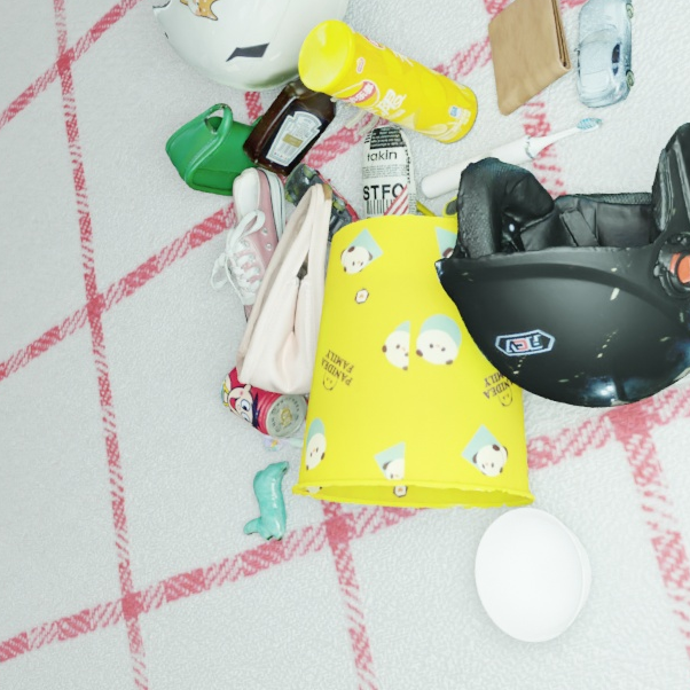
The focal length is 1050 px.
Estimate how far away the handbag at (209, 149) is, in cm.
133.2
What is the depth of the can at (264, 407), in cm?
126.1
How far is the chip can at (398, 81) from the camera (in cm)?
109.8
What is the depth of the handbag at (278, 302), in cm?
116.5
